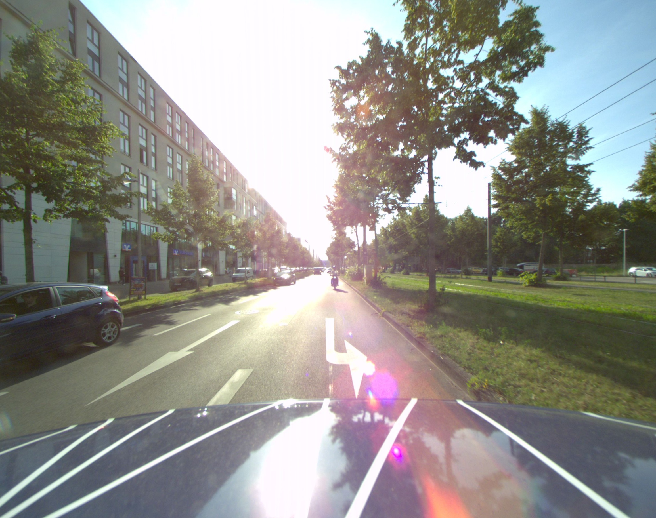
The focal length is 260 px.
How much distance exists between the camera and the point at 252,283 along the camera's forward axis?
27494mm

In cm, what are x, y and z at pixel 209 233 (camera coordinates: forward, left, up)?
(1724, 790, 166)

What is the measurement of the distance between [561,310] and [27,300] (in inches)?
551

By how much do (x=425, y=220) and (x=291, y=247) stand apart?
24.2 m

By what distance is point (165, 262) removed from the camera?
34259 millimetres

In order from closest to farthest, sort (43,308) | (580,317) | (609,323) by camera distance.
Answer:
(43,308) → (609,323) → (580,317)

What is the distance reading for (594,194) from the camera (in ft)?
84.2

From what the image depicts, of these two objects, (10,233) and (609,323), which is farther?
(10,233)

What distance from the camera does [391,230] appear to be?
1844 inches

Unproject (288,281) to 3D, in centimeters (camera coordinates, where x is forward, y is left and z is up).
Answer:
(2587, 399, -225)

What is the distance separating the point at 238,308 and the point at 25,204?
23.8 ft

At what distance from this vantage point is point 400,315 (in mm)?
7625

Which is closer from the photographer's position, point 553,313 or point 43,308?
point 43,308

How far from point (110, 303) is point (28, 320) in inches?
53.0

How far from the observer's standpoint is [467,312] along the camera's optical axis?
332 inches

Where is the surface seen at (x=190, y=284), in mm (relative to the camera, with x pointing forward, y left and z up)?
(19611, 10477, -1962)

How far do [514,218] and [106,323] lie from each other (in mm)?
23381

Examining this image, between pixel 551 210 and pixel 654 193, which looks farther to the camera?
pixel 654 193

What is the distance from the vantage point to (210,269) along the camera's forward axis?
52.2 metres

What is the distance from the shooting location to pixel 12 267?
17.7 metres

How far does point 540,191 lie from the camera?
15.8 meters

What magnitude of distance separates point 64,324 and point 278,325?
4.57m

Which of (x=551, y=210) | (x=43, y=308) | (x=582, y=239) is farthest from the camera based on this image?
(x=582, y=239)
